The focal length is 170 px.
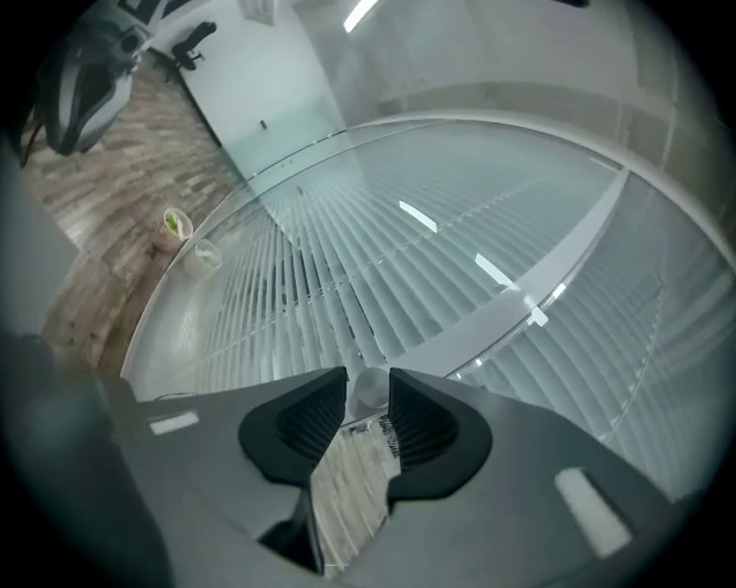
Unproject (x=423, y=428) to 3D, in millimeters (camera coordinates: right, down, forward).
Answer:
(28, 68, 74)

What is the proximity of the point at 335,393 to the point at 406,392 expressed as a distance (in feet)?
0.140

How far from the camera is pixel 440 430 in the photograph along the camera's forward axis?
6.1 cm

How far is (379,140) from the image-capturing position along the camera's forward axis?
0.730 m

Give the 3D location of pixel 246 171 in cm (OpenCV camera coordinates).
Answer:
(-203.7, -204.1, 218.9)

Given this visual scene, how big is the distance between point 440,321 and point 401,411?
0.105m

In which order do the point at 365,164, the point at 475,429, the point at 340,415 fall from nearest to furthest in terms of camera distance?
the point at 475,429 → the point at 340,415 → the point at 365,164

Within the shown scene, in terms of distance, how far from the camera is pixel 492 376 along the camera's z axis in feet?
0.408

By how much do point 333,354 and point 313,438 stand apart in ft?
0.367

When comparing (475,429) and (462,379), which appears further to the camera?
(462,379)

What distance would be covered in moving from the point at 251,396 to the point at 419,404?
7.9cm

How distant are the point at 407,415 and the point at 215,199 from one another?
2.562 metres

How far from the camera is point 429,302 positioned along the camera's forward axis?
18.9 centimetres

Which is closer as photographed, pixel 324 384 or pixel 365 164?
pixel 324 384

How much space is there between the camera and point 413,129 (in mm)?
726

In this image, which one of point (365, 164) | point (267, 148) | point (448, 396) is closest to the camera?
point (448, 396)

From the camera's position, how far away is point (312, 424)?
77 mm

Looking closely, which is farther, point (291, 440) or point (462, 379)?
point (462, 379)

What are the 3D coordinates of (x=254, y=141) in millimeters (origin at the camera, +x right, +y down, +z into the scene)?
(-1819, -2433, 1928)

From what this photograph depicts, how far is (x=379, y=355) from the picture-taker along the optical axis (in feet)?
0.571

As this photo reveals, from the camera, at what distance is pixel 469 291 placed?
0.179 meters

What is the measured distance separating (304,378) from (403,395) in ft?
0.188

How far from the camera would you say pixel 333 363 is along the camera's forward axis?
7.22 inches
